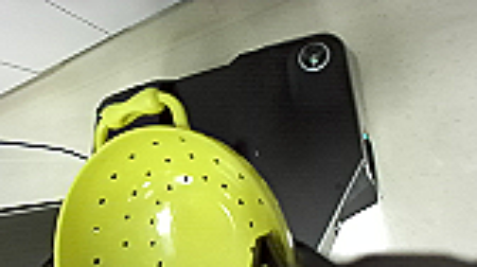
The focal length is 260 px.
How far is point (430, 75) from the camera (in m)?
0.622
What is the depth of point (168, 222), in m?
0.157
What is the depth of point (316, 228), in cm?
39.5
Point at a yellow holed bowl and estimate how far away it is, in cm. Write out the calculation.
Location: (171, 203)
Edges: (69, 195), (271, 195)
Size in the image = 271 − 69 = 202 px
Real size ≈ 11.1 cm
Distance = focal length × real size ÷ size in the image = 260 × 11.1 ÷ 202 = 14.3 cm
